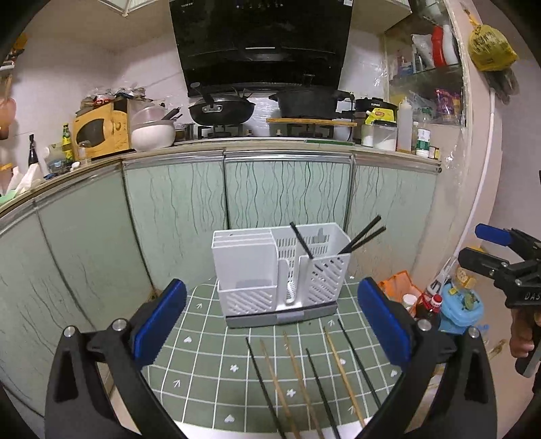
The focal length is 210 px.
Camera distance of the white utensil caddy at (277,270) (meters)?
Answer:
0.337 meters
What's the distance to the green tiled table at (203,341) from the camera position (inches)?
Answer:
13.5 inches
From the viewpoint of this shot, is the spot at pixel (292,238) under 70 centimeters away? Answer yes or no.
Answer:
Yes
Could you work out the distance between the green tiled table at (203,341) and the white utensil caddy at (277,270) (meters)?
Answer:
0.208 meters
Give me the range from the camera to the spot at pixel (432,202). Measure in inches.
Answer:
28.2 inches
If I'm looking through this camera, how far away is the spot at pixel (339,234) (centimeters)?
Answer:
38.9 centimeters
